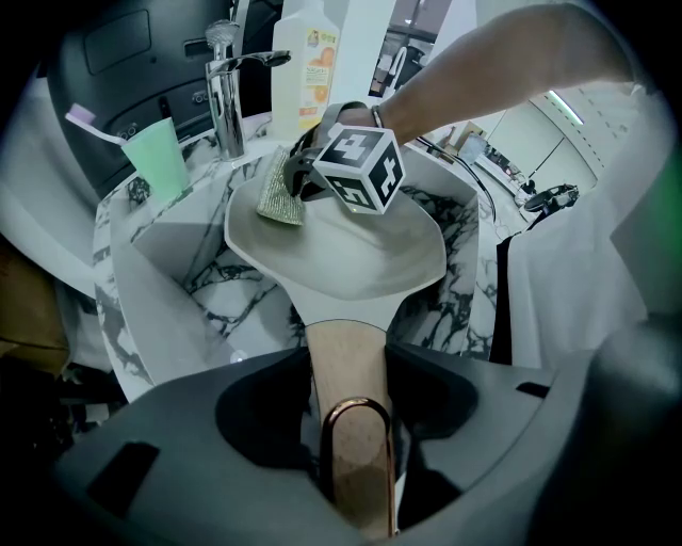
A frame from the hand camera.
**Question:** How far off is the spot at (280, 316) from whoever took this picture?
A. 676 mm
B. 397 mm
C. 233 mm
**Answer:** C.

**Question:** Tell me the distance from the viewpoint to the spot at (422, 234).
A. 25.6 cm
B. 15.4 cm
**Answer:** A.

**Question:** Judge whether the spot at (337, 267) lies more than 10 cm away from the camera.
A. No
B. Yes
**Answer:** B.

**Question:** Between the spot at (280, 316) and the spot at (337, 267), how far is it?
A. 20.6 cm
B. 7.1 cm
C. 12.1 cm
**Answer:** C.

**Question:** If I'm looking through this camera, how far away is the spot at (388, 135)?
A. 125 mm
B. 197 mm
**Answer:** A.

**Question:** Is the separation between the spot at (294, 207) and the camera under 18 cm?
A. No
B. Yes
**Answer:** A.

